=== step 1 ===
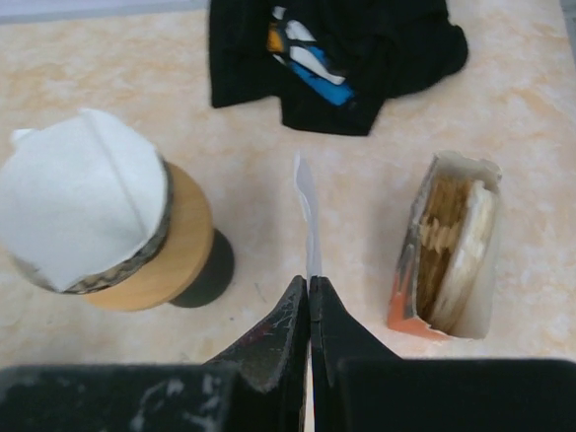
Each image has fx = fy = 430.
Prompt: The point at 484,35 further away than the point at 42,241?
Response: yes

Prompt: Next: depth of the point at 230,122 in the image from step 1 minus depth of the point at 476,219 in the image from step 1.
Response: 0.197 m

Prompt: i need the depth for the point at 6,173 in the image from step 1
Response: 0.275 m

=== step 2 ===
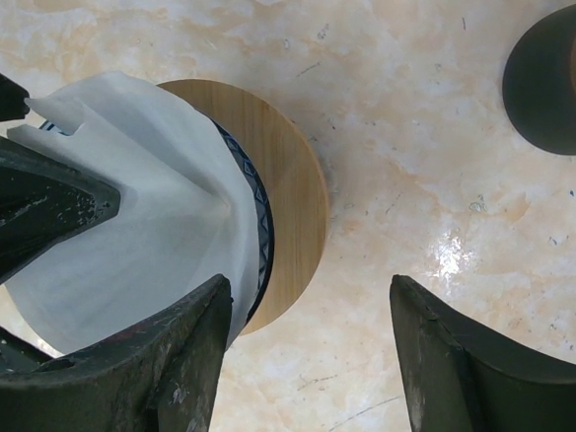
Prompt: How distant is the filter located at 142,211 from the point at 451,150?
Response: 0.205 m

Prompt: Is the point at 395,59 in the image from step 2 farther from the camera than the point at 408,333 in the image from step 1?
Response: no

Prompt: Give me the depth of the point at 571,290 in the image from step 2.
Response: 0.276 m

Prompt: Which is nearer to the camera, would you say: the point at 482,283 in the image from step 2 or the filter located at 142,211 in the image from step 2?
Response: the filter located at 142,211 in the image from step 2

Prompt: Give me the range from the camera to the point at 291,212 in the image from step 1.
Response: 0.470 m

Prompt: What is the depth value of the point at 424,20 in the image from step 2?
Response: 0.271 m

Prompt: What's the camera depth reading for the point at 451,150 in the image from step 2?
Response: 0.278 m

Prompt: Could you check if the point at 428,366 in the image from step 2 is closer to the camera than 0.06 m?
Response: no

